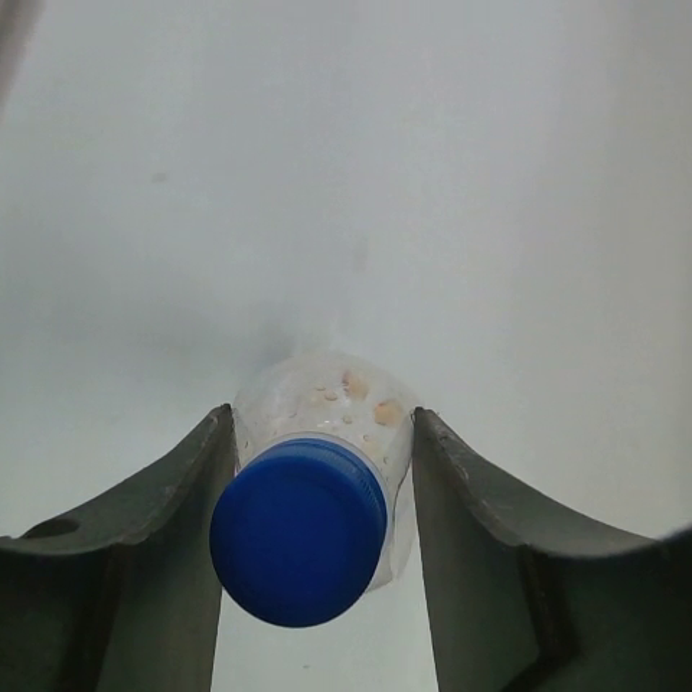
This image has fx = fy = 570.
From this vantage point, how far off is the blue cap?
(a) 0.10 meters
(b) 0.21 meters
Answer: (a) 0.10 meters
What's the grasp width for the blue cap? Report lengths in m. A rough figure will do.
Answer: 0.03 meters
